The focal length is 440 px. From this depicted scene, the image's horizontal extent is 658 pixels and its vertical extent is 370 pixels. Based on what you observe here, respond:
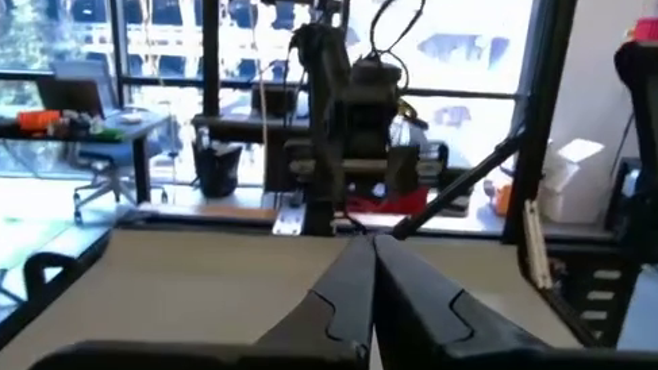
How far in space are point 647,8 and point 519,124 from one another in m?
2.716

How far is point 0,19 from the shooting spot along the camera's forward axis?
2991mm

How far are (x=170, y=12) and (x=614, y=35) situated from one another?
2956mm

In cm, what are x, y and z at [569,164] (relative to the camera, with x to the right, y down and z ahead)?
(167.1, -14.6, 307.5)

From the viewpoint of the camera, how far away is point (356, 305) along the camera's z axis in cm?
7.0

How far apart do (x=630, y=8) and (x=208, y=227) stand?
3030mm

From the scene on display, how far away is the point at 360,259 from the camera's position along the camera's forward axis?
8.8 cm

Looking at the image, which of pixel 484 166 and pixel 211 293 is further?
pixel 484 166

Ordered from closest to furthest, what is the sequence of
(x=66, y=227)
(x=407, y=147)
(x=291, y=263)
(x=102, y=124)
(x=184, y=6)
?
(x=407, y=147), (x=291, y=263), (x=102, y=124), (x=66, y=227), (x=184, y=6)

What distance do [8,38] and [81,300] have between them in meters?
3.371

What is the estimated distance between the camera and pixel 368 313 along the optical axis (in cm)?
6.6

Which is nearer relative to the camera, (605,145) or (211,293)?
(211,293)

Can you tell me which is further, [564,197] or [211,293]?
[564,197]

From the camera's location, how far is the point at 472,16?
3096mm

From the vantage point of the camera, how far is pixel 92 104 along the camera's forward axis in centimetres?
220.3

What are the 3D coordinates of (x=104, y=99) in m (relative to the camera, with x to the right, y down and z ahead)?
(-1.256, -0.480, 2.396)

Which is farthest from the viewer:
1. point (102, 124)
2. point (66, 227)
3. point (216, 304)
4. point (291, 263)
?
point (66, 227)

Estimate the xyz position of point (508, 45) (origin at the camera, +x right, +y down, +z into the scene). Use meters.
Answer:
(1.291, -1.007, 3.164)

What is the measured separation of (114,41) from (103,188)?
1067 mm

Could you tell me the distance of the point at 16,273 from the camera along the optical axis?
214.6cm

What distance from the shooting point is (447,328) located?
2.44 inches

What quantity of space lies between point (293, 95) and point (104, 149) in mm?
2179

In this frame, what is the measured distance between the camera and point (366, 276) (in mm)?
83
